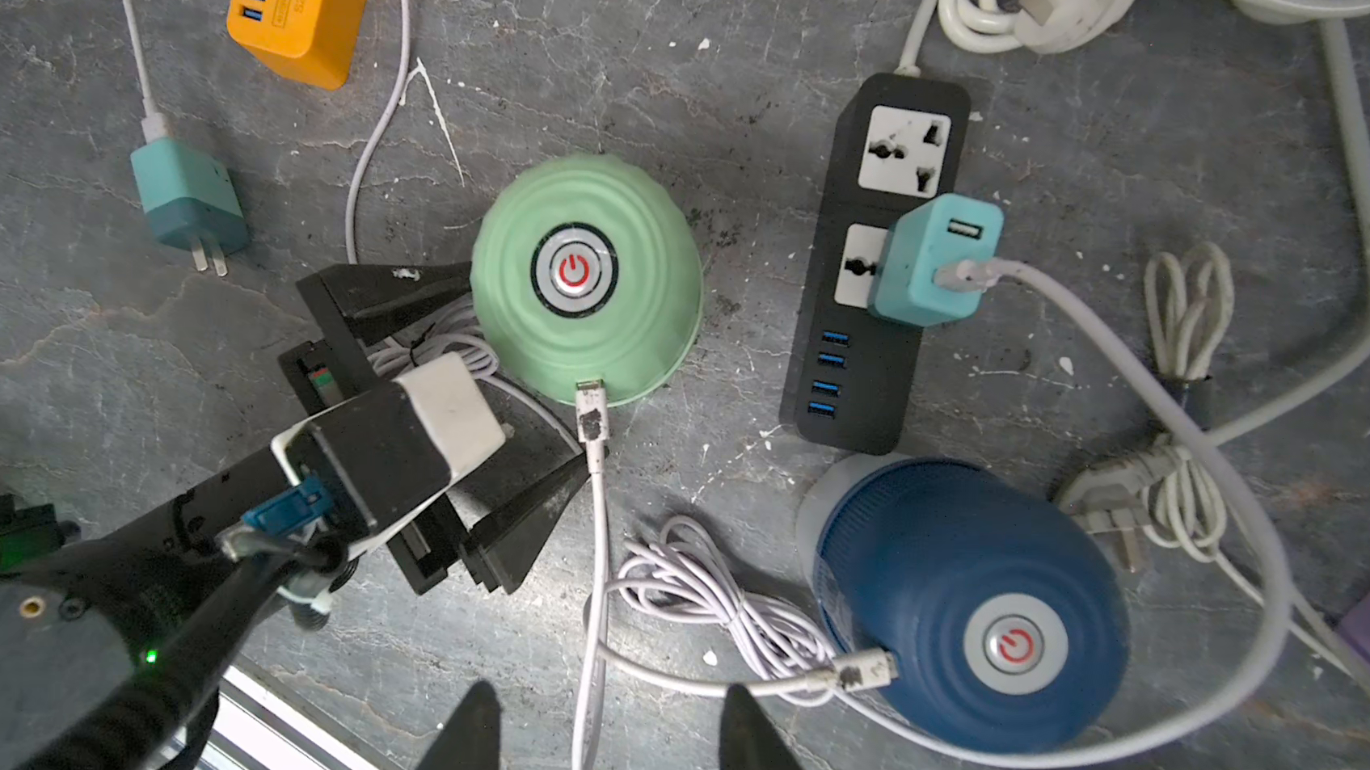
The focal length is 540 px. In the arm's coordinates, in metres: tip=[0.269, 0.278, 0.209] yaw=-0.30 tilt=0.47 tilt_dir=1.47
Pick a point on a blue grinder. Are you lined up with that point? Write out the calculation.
Blue grinder: at (959, 582)
Where the gripper would land: (656, 497)
Offset right in the picture ≈ 0.100 m
Offset up in the picture ≈ -0.004 m
Picture right, in the arm's axes = (cos(yaw), sin(yaw)) = (cos(-0.30), sin(-0.30)) = (0.955, -0.296)
Picture up, in the arm's axes = (-sin(yaw), cos(yaw)) = (0.296, 0.955)
Move = offset right * picture right + offset up * picture up = 0.100 * (0.955, -0.296) + (-0.004) * (0.296, 0.955) = (0.094, -0.033) m
New position = tip + move = (0.269, 0.278) + (0.094, -0.033) = (0.363, 0.245) m
Length of the move = sqrt(0.094^2 + (-0.033)^2) = 0.100 m
Lined up (within 0.02 m)? 0.100 >= 0.02, so no
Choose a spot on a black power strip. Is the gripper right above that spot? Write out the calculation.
Black power strip: at (876, 399)
Where the gripper would land: (656, 497)
Offset right in the picture ≈ 0.102 m
Offset up in the picture ≈ 0.049 m
Picture right, in the arm's axes = (cos(yaw), sin(yaw)) = (cos(-0.30), sin(-0.30)) = (0.955, -0.296)
Picture up, in the arm's axes = (-sin(yaw), cos(yaw)) = (0.296, 0.955)
Move = offset right * picture right + offset up * picture up = 0.102 * (0.955, -0.296) + 0.049 * (0.296, 0.955) = (0.112, 0.017) m
New position = tip + move = (0.269, 0.278) + (0.112, 0.017) = (0.381, 0.295) m
Length of the move = sqrt(0.112^2 + 0.017^2) = 0.113 m
Lined up (within 0.02 m)? 0.113 >= 0.02, so no
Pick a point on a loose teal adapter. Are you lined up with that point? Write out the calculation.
Loose teal adapter: at (186, 203)
Where the gripper would land: (656, 497)
Offset right in the picture ≈ -0.235 m
Offset up in the picture ≈ 0.141 m
Picture right, in the arm's axes = (cos(yaw), sin(yaw)) = (cos(-0.30), sin(-0.30)) = (0.955, -0.296)
Picture up, in the arm's axes = (-sin(yaw), cos(yaw)) = (0.296, 0.955)
Move = offset right * picture right + offset up * picture up = -0.235 * (0.955, -0.296) + 0.141 * (0.296, 0.955) = (-0.183, 0.204) m
New position = tip + move = (0.269, 0.278) + (-0.183, 0.204) = (0.086, 0.482) m
Length of the move = sqrt((-0.183)^2 + 0.204^2) = 0.274 m
Lined up (within 0.02 m)? 0.274 >= 0.02, so no
